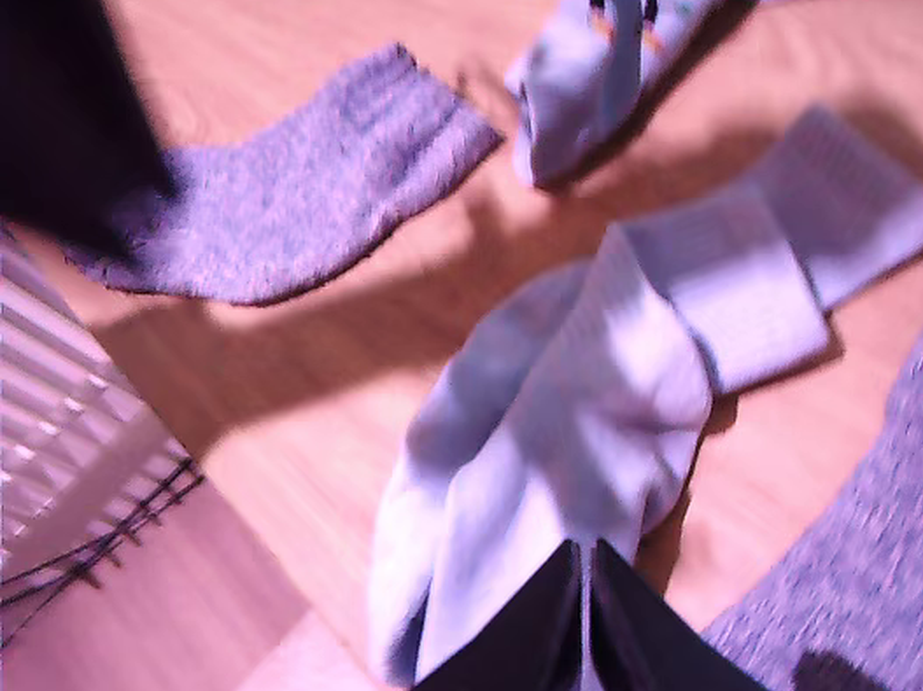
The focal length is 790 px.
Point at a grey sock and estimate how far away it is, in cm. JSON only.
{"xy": [277, 210], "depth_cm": 35.3}
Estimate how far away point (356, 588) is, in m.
0.265
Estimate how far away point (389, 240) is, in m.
0.338
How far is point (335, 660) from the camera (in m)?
1.108
